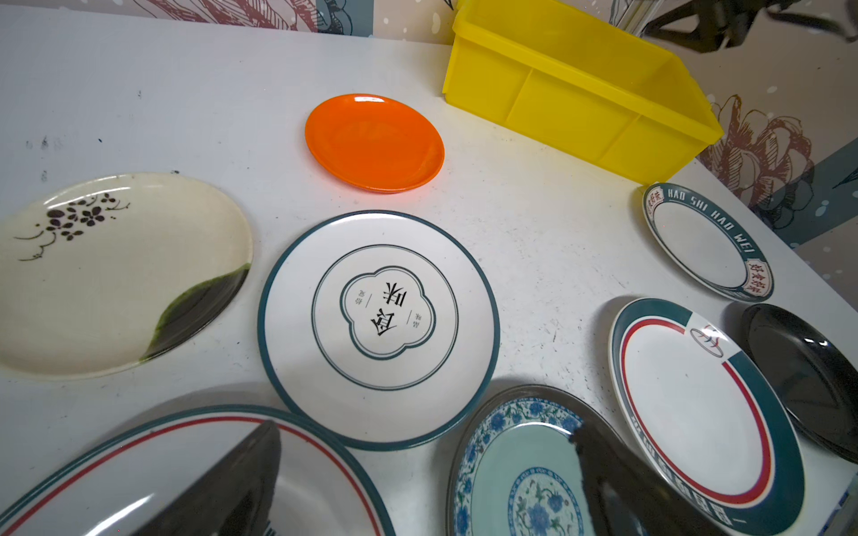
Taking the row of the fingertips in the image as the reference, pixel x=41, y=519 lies below it.
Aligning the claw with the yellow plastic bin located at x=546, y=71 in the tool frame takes 148 mm to the right and 116 mm up.
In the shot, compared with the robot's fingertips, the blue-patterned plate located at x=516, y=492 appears lower.
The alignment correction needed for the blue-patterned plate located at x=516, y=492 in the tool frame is 61 mm to the right and 134 mm down.
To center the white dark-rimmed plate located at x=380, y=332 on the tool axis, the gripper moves 37 mm to the left and 64 mm down.
